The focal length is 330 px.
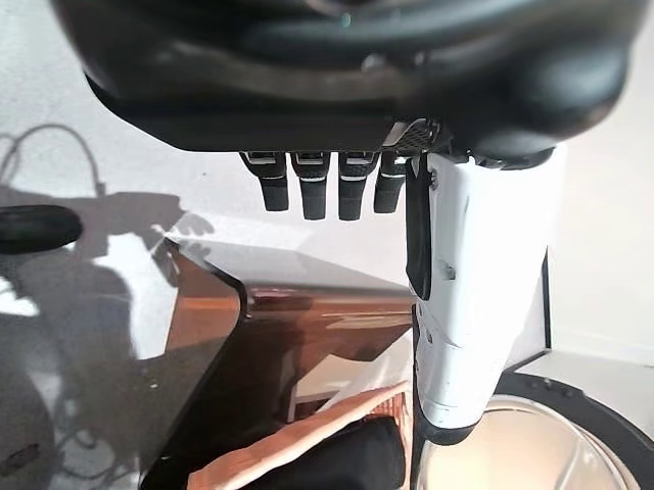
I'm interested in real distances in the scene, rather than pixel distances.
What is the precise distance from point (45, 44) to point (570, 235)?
1.634 m

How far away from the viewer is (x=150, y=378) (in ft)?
1.851

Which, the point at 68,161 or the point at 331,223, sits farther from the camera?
the point at 331,223

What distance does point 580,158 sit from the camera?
48.47 inches

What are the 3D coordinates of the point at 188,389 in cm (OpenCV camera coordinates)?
(-26.4, 26.8, 59.8)

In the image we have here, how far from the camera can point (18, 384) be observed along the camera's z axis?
0.467 meters

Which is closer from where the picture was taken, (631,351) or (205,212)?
(205,212)

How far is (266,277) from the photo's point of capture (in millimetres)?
339

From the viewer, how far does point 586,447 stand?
1.500 ft

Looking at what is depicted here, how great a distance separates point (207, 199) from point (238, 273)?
33.1 centimetres

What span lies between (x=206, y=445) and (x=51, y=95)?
21.67 inches

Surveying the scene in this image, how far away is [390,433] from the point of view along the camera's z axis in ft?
1.176

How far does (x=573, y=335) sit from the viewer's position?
1.442 metres

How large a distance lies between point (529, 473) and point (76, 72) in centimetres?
90.8

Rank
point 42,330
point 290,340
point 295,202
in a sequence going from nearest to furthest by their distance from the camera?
1. point 290,340
2. point 42,330
3. point 295,202

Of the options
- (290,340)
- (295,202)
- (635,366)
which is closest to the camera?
(290,340)

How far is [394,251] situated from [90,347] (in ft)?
2.299

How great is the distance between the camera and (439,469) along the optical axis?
20.16 inches

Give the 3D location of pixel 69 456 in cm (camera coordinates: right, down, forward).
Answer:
(-40.1, 32.7, 50.1)

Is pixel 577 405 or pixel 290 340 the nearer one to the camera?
pixel 290 340

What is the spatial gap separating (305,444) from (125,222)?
18.32 inches

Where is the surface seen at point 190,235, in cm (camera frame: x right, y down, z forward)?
(-26.3, -1.0, 60.4)

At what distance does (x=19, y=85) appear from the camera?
0.471 metres
